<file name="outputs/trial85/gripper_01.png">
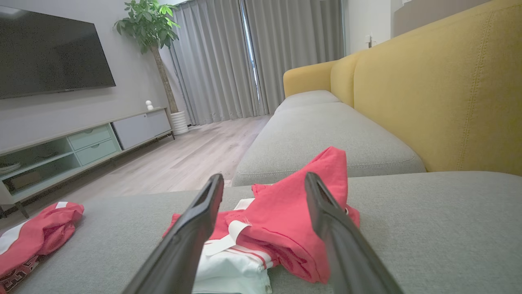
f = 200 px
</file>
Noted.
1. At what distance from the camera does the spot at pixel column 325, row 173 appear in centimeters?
Approx. 25.3 cm.
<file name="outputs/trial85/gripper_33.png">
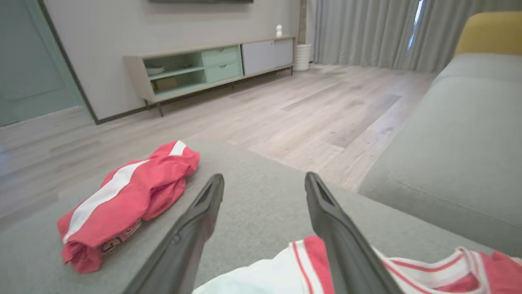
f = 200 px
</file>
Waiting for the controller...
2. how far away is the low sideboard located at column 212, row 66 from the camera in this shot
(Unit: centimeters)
Approx. 193.8 cm.
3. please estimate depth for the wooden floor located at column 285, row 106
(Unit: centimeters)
Approx. 178.2 cm.
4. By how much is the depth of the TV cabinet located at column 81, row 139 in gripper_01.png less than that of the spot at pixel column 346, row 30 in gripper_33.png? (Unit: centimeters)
122.6 cm.
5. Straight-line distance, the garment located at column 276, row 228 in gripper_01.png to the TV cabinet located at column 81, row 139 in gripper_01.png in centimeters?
Approx. 230.3 cm.
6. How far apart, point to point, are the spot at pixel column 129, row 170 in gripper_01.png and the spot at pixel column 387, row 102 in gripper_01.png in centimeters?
Approx. 221.8 cm.
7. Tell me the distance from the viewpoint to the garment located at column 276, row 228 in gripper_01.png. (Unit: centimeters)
Approx. 21.9 cm.
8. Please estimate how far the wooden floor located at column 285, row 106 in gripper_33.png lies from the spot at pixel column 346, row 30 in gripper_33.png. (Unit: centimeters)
Approx. 224.4 cm.
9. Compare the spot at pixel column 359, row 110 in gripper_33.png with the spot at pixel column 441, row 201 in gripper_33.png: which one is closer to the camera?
The spot at pixel column 441, row 201 in gripper_33.png.
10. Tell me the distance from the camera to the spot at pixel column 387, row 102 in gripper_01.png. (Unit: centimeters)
Approx. 80.9 cm.
